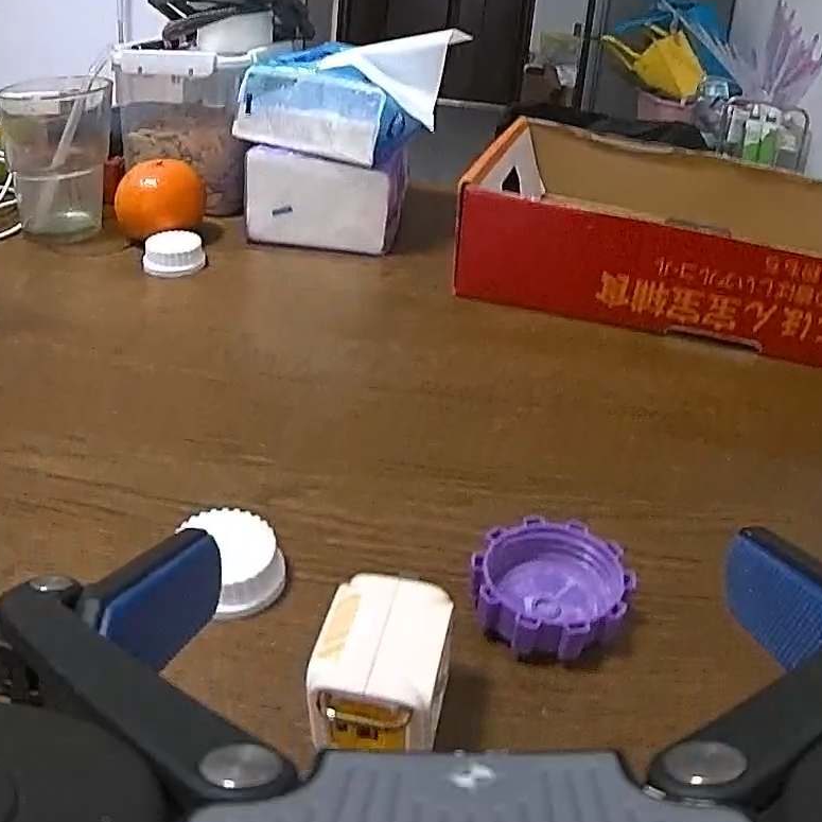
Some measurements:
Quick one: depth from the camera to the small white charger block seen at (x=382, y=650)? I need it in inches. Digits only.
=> 7.7
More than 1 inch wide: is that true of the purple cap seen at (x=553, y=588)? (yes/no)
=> yes
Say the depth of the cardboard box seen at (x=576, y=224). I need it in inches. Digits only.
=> 17.8
